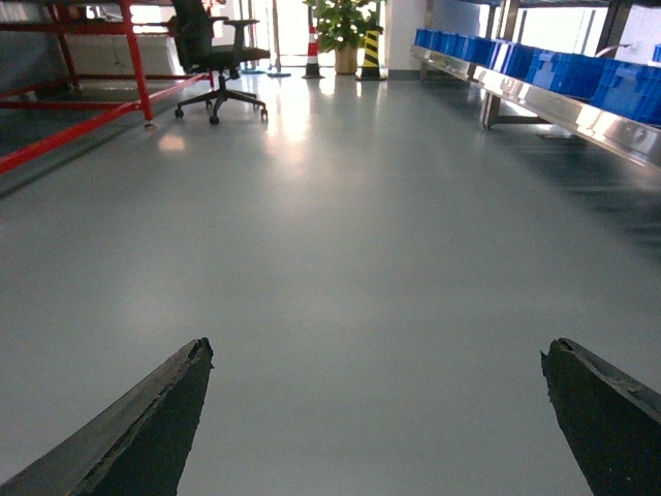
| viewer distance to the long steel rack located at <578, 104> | 4.8 feet. |
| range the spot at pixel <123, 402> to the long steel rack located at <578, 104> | 5.8 feet. |
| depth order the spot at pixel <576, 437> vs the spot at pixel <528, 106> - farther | The spot at pixel <528, 106>. |
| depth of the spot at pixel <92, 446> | 0.2 feet. |
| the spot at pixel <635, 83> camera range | 4.2 feet. |
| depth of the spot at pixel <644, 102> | 4.1 feet. |
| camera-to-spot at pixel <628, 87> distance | 4.3 feet. |
